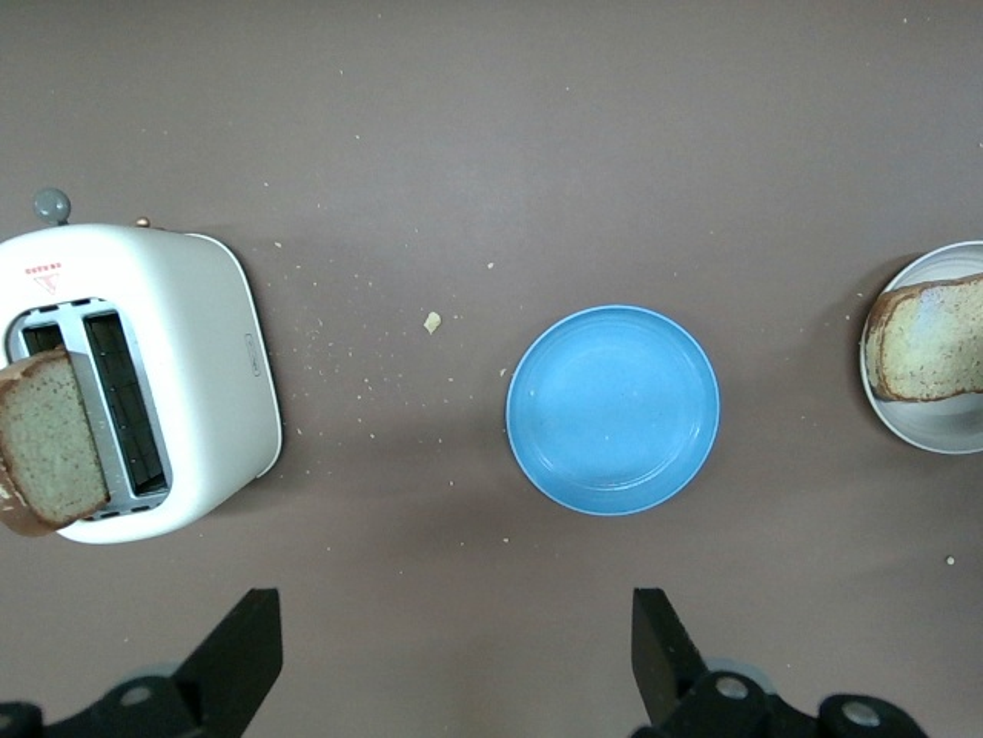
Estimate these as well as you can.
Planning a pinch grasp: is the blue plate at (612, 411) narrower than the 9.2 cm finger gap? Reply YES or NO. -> NO
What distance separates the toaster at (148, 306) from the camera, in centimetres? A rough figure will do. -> 39
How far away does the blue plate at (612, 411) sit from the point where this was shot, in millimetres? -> 567
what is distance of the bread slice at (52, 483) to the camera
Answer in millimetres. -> 366
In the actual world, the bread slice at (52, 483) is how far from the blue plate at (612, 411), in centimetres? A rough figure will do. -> 44
